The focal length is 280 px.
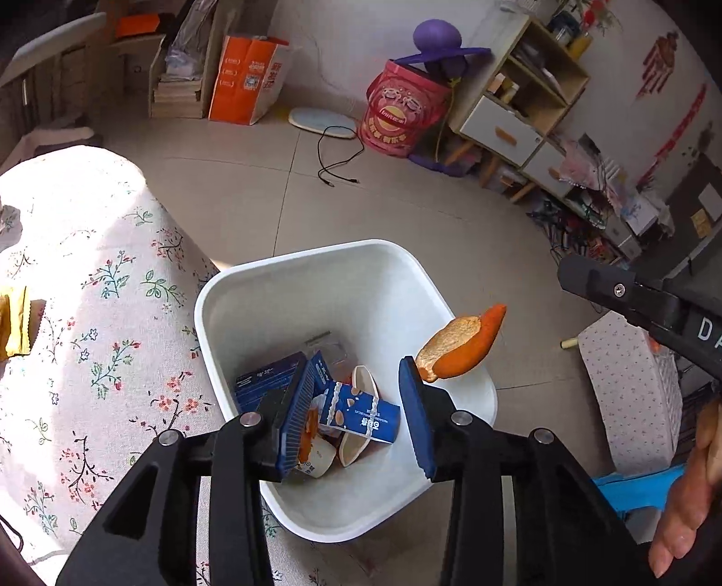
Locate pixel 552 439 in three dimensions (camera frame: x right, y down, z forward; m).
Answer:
(0.058, 0.044, 0.061)

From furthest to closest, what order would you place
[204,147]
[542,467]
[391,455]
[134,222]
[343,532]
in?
[204,147], [391,455], [134,222], [343,532], [542,467]

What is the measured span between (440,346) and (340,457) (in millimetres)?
237

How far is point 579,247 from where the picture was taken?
1.34 m

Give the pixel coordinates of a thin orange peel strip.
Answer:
(309, 433)

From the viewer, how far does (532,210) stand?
50.45 inches

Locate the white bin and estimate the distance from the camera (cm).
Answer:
(315, 265), 25.8 cm

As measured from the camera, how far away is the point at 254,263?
8.68 inches

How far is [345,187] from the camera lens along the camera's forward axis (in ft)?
2.55

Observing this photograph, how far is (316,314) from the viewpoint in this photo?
0.33 m

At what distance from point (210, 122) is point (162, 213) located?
82.3cm

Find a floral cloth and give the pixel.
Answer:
(112, 314)

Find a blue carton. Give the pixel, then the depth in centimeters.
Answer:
(362, 412), 32.5 centimeters

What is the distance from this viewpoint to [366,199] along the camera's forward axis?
2.552ft

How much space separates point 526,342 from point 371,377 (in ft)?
1.87

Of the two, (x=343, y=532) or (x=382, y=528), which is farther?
(x=382, y=528)

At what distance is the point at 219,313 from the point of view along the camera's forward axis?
0.21 meters

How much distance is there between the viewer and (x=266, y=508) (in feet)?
0.44

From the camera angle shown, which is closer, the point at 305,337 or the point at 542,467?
the point at 542,467

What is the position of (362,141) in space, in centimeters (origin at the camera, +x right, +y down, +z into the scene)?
(0.7, -59.3, 98.2)

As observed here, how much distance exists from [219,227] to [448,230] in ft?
2.17
